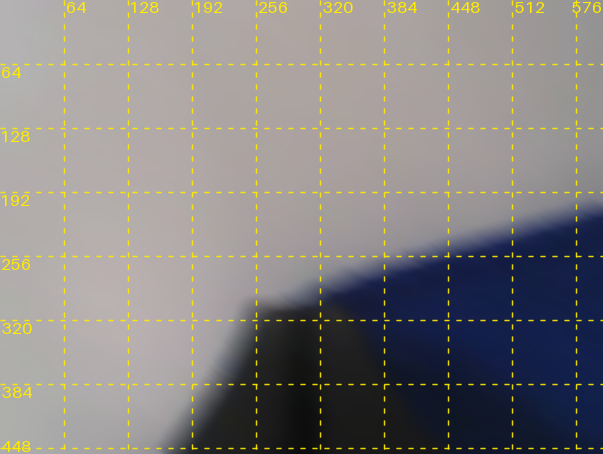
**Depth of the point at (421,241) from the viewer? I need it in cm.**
14.4 cm

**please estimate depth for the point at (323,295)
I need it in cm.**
14.4 cm

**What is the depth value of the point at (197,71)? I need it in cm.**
15.1 cm

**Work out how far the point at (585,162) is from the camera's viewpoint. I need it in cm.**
14.0 cm

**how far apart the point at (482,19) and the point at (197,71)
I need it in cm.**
4.9 cm

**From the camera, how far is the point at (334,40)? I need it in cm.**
14.7 cm

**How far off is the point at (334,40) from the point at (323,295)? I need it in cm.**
4.2 cm

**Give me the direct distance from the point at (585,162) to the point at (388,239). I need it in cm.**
3.3 cm

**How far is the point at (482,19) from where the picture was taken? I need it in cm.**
14.3 cm

